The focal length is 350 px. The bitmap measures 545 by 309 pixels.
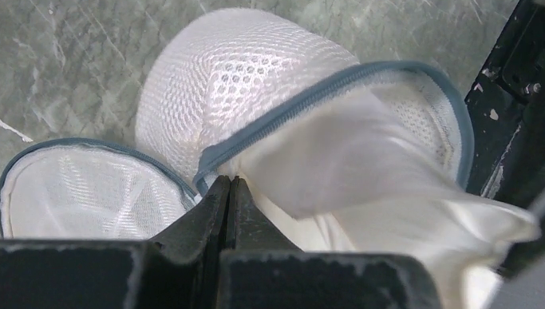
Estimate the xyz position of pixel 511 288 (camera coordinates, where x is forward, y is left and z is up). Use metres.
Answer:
(0.358, -0.234, -0.132)

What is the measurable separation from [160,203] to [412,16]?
11.08 inches

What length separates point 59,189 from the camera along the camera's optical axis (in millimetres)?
179

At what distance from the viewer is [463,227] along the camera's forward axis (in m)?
0.10

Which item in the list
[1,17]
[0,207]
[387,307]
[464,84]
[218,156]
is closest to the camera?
[387,307]

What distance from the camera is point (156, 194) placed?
17.1cm

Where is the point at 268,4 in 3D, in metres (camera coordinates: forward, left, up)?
(0.279, 0.004, 0.123)

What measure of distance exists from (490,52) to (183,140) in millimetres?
328

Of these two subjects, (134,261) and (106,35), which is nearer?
(134,261)

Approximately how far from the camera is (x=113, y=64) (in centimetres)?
24.5

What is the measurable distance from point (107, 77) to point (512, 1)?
39.0 centimetres

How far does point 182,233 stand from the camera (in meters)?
0.08

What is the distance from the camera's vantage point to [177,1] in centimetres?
25.7

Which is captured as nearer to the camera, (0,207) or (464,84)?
(0,207)

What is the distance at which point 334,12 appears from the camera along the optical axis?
297mm

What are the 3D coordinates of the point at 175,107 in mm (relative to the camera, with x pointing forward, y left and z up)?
(170, 49, 24)

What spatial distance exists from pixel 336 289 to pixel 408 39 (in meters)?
0.33

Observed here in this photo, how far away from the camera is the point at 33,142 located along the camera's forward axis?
0.23 meters

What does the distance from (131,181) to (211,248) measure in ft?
0.37

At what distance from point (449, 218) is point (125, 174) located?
5.63 inches

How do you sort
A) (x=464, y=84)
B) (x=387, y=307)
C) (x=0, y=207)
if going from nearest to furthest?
(x=387, y=307) < (x=0, y=207) < (x=464, y=84)

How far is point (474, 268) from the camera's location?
0.344 ft
